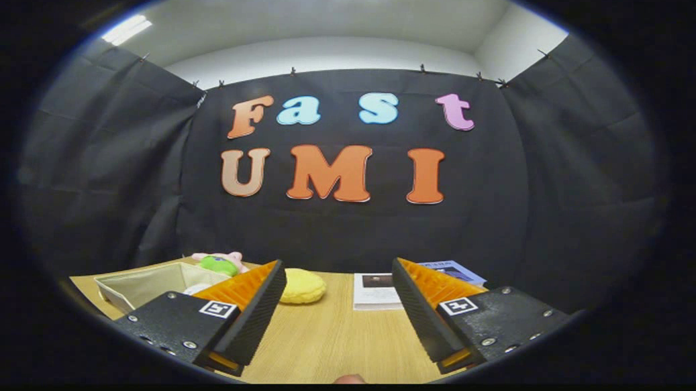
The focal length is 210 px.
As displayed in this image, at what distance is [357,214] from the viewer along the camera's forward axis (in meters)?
0.73

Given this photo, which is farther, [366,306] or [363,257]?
[363,257]

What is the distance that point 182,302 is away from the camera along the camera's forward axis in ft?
0.20

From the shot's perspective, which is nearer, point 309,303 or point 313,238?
point 309,303

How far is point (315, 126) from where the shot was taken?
0.78m

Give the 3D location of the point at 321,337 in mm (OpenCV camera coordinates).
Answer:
(-33, 231, 278)

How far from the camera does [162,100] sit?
59.3cm

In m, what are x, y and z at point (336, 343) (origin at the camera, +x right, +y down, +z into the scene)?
(-0.008, 0.231, 0.263)

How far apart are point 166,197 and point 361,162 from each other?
3.029 ft

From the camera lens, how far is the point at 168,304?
57 millimetres

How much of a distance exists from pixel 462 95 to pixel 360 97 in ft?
1.64

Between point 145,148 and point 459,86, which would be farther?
point 459,86

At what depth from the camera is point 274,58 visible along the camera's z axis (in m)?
1.03

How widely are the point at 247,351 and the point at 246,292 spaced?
3.5 cm

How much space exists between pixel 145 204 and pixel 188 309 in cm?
98.6

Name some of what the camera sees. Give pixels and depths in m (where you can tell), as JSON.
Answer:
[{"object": "light wooden table", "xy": [325, 339], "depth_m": 0.273}, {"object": "white printed sheet", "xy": [375, 290]}, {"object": "blue booklet", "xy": [455, 270]}, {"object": "yellow round plush", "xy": [303, 286], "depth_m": 0.410}, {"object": "open beige fabric box", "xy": [152, 283]}]

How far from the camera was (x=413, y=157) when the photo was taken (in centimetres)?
74.3

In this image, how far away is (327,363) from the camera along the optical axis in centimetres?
21.6
